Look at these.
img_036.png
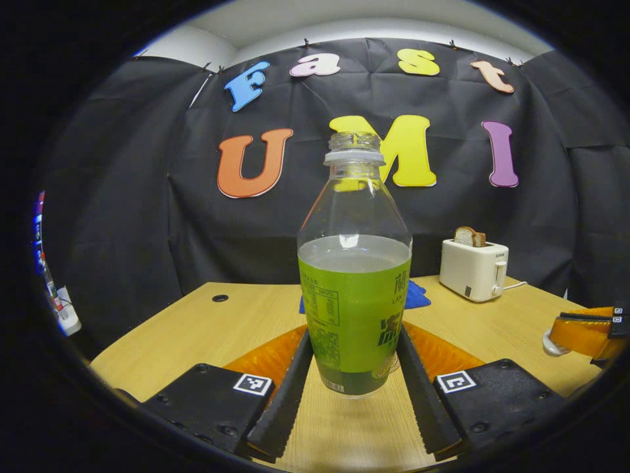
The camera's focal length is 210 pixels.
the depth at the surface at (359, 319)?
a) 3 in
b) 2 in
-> a
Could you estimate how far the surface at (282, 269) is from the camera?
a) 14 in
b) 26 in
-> b
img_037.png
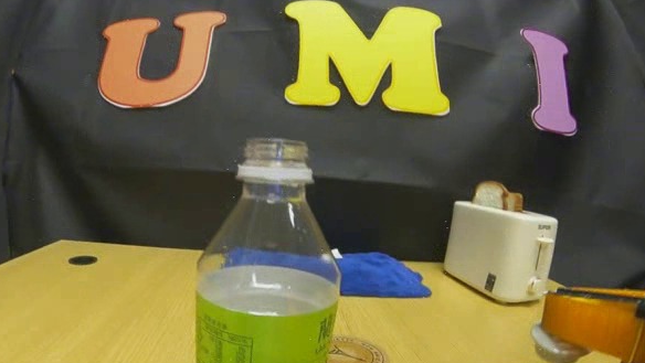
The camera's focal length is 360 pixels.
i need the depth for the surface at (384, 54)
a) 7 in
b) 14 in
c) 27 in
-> c
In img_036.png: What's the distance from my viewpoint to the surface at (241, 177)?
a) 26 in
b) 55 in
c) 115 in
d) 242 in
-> a
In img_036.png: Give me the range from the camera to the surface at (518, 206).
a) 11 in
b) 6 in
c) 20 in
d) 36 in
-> c
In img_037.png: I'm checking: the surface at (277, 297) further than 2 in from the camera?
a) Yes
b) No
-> a
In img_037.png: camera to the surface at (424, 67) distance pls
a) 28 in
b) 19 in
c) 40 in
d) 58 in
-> a
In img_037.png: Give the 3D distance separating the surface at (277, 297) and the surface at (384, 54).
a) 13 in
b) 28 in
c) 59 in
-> b
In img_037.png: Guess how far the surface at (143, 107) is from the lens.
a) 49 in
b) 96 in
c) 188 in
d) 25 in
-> d
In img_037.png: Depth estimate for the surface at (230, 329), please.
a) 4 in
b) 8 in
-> a
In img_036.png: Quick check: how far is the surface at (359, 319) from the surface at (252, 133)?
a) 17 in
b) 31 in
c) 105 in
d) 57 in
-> b
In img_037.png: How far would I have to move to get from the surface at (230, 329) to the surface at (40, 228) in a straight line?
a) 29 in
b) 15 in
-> a
